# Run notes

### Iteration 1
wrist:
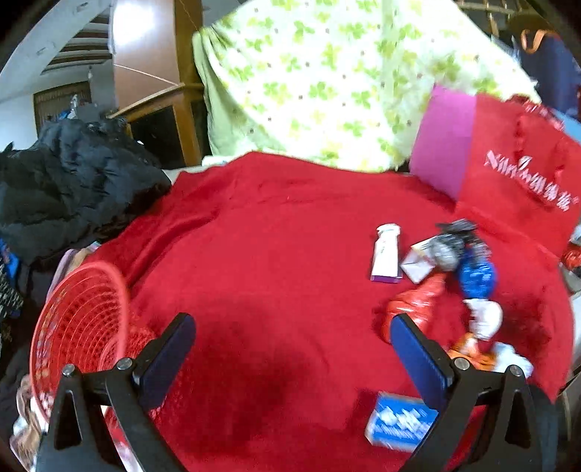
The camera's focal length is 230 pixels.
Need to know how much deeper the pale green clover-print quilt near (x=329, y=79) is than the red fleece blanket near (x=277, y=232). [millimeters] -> 372
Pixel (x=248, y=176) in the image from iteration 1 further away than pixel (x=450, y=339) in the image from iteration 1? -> Yes
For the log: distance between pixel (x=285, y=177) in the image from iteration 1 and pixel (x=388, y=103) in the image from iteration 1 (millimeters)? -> 634

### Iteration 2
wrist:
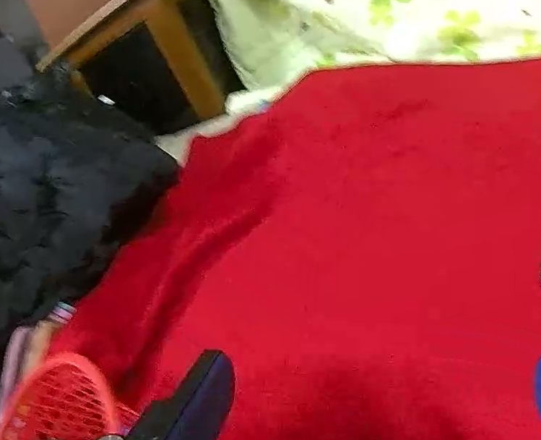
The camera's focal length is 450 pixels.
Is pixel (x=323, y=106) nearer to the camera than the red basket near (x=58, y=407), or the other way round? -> red basket near (x=58, y=407)

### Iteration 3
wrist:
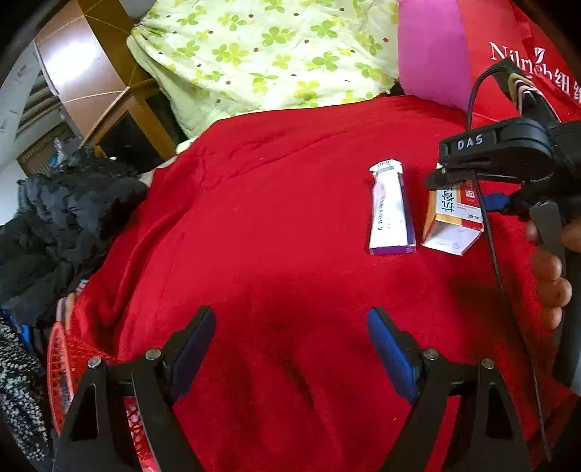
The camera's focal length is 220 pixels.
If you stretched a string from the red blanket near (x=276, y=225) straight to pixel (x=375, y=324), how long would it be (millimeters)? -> 234
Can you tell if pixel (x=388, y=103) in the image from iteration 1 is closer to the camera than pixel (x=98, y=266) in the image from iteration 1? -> No
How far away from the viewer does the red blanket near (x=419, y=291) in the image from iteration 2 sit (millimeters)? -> 391

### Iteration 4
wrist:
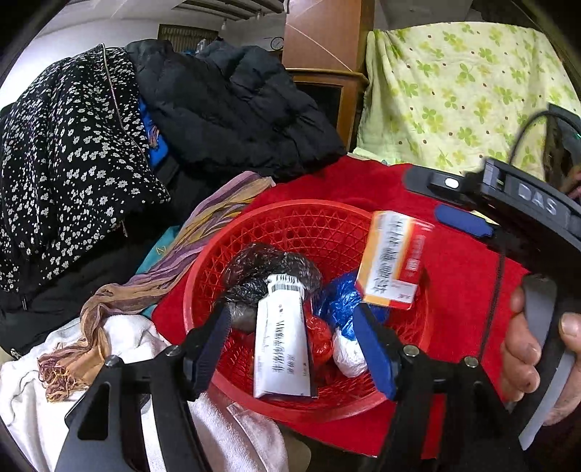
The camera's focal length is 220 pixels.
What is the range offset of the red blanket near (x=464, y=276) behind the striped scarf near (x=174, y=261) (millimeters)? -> 92
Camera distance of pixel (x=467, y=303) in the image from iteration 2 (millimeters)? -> 349
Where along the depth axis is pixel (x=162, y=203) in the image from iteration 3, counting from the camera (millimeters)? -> 494
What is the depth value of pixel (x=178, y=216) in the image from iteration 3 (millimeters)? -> 470
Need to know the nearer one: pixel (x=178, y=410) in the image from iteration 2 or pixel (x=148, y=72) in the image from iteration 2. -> pixel (x=178, y=410) in the image from iteration 2
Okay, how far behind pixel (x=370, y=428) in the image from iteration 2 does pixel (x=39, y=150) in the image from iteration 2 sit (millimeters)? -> 284
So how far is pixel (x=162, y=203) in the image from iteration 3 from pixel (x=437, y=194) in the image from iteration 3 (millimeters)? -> 569
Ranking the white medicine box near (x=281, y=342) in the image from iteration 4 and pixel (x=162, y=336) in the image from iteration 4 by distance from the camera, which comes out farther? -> pixel (x=162, y=336) in the image from iteration 4
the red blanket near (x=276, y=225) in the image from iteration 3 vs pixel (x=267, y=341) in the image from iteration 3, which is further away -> red blanket near (x=276, y=225) in the image from iteration 3
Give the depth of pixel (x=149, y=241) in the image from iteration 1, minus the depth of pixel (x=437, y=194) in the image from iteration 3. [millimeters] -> 306
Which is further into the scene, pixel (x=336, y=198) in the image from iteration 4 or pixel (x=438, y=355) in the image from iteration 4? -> pixel (x=336, y=198) in the image from iteration 4
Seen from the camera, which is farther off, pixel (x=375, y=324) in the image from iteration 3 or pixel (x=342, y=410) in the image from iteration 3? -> pixel (x=342, y=410) in the image from iteration 3
